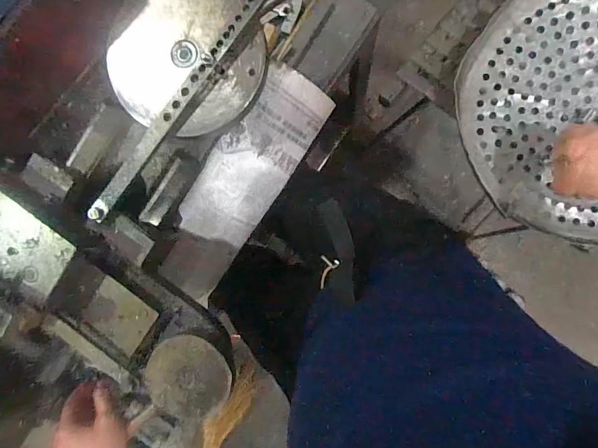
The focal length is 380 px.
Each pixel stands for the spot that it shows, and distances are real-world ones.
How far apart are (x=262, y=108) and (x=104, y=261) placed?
29.1 cm

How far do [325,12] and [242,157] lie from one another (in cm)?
25.1

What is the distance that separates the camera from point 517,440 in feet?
1.193

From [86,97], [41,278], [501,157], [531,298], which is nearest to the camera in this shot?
[41,278]

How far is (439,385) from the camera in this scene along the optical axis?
1.398 ft

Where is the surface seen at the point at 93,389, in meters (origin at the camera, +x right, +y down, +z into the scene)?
(-0.258, 0.209, 0.473)

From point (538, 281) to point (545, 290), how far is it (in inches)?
1.36

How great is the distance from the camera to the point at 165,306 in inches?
17.85

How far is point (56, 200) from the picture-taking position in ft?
1.511

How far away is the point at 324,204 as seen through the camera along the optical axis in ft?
1.927

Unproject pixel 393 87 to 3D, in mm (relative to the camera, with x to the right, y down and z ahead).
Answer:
(148, -212, 587)

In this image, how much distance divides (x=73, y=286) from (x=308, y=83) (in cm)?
40.9

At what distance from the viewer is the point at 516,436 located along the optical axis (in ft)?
1.197

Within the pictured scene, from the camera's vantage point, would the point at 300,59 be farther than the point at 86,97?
No

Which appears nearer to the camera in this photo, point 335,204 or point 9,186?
point 9,186

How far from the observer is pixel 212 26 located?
0.442 metres

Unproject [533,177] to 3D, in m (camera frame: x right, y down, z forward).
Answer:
(0.345, -0.068, 0.553)

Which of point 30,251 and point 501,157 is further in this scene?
point 501,157

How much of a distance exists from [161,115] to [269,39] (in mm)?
217

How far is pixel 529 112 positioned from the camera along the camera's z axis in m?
0.548

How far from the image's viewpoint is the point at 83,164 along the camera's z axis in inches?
19.18

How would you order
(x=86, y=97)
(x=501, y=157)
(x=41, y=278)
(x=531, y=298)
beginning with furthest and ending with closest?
(x=531, y=298)
(x=86, y=97)
(x=501, y=157)
(x=41, y=278)

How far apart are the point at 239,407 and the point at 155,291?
106.5 cm
